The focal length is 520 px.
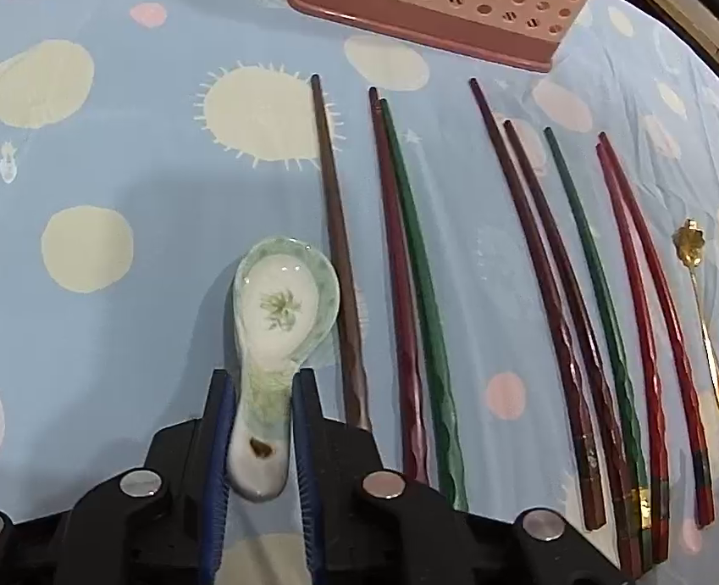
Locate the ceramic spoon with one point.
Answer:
[274,342]

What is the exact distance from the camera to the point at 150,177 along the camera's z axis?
0.618ft

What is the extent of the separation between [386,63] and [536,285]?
144mm

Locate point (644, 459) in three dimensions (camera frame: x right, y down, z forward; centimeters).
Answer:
(13.2, 7.7, 20.4)

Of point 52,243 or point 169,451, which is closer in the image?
point 169,451

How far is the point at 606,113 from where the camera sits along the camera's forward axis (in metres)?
0.325

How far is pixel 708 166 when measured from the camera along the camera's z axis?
34.9cm

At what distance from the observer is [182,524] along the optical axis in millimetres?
73

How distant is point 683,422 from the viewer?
22.9 cm

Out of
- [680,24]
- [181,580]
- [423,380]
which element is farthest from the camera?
[680,24]

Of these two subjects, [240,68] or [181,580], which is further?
[240,68]

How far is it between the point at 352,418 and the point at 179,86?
0.162 meters

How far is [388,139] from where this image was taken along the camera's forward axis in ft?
0.787

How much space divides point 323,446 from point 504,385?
0.124 meters

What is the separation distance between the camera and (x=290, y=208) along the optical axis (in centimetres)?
20.5

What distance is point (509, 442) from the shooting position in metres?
0.191

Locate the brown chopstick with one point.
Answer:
(342, 283)

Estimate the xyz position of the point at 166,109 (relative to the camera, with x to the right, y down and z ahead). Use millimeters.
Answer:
(-82, -79, 205)
